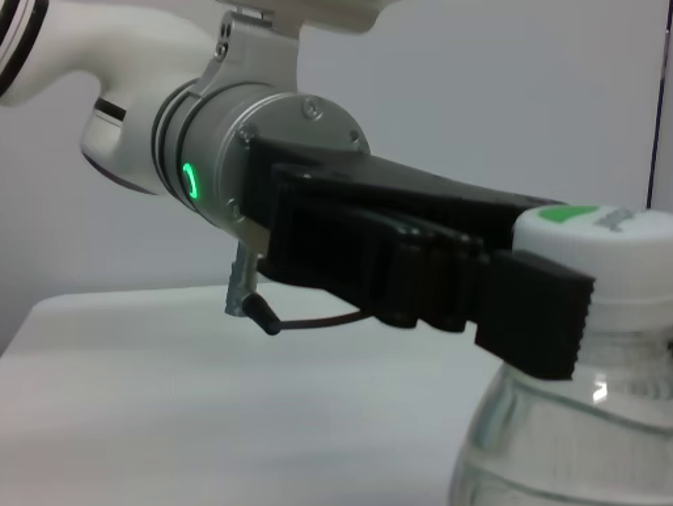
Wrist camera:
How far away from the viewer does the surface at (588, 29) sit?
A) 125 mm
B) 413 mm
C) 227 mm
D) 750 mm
D
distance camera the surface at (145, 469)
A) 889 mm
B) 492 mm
B
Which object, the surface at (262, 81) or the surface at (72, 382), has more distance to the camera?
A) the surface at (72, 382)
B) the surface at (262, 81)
A
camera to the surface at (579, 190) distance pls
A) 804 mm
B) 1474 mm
A
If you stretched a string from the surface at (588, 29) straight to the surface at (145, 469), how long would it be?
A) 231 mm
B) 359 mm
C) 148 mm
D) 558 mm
D
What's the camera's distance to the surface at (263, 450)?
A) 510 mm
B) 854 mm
A
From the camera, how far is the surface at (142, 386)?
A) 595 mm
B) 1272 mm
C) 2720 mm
A
